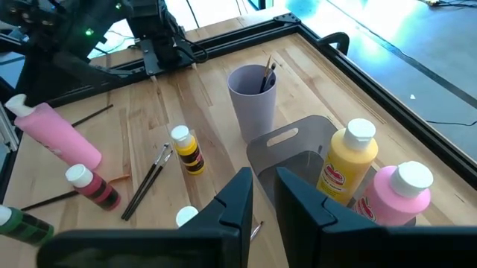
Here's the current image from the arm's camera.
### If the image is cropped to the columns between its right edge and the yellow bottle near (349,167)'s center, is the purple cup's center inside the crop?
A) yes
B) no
B

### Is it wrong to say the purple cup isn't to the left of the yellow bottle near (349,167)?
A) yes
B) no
A

